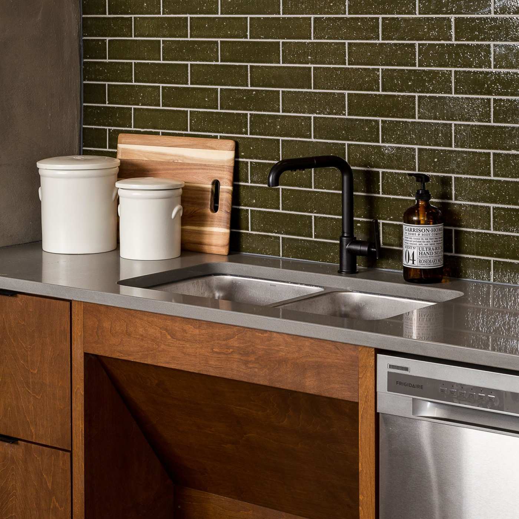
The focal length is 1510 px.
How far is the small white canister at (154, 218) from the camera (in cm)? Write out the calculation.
Edges: (149, 177), (149, 260)
Actual span ≈ 23.2 cm
Span in pixels = 260 - 177 = 83 px
Distance = focal length * actual span / span in pixels = 1510 * 23.2 / 83 = 422.1 cm
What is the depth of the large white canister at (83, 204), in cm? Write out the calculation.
Edges: (77, 155), (77, 254)
Actual span ≈ 28.8 cm
Span in pixels = 254 - 155 = 99 px
Distance = focal length * actual span / span in pixels = 1510 * 28.8 / 99 = 439.3 cm
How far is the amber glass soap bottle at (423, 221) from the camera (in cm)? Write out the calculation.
Edges: (423, 173), (423, 283)
Actual span ≈ 26.7 cm
Span in pixels = 283 - 173 = 110 px
Distance = focal length * actual span / span in pixels = 1510 * 26.7 / 110 = 366.5 cm
